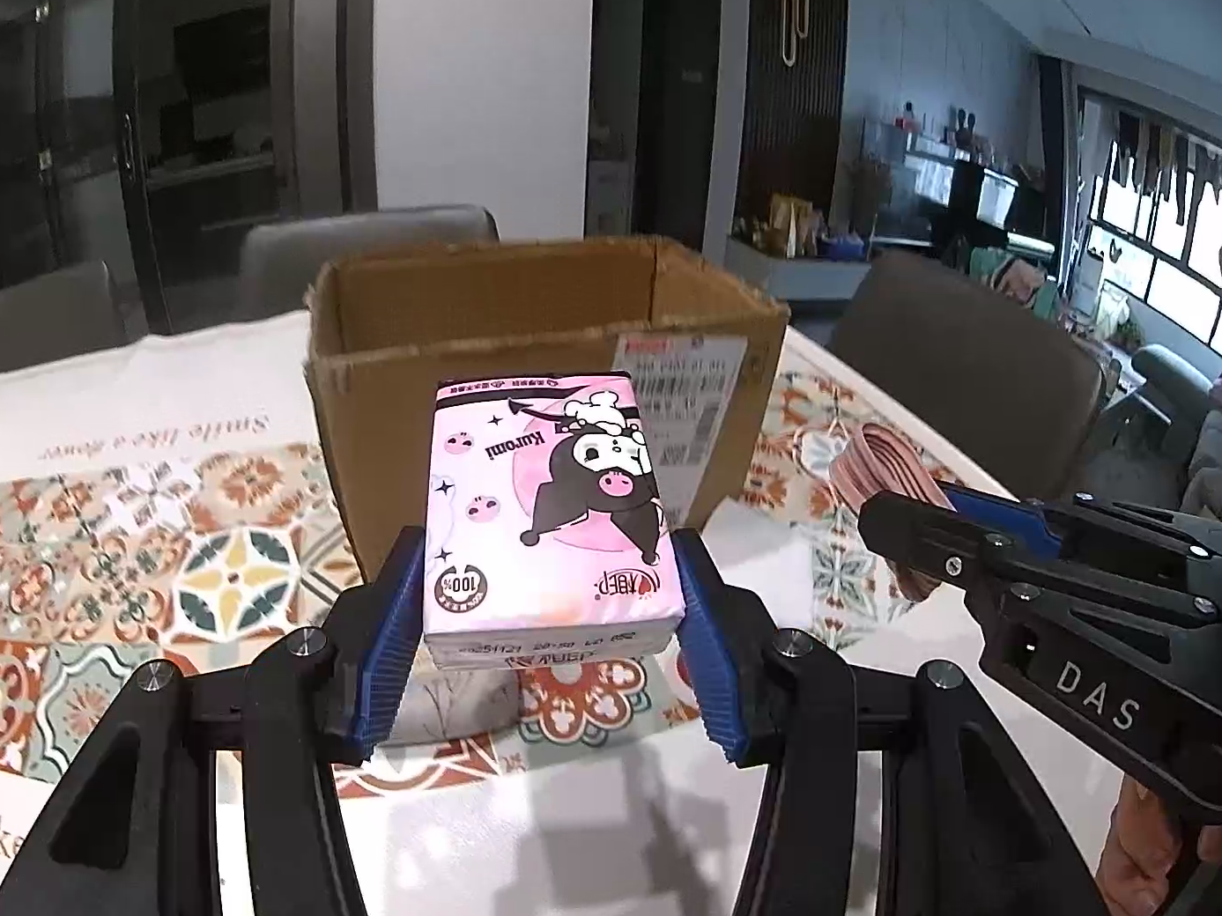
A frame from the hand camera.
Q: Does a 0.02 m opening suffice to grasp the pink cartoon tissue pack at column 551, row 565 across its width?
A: No
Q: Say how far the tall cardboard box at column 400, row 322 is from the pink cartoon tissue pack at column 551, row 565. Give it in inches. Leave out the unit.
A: 10.7
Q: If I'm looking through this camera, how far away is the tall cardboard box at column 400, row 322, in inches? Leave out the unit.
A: 13.5
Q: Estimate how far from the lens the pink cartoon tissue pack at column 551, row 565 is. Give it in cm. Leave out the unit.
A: 10.1
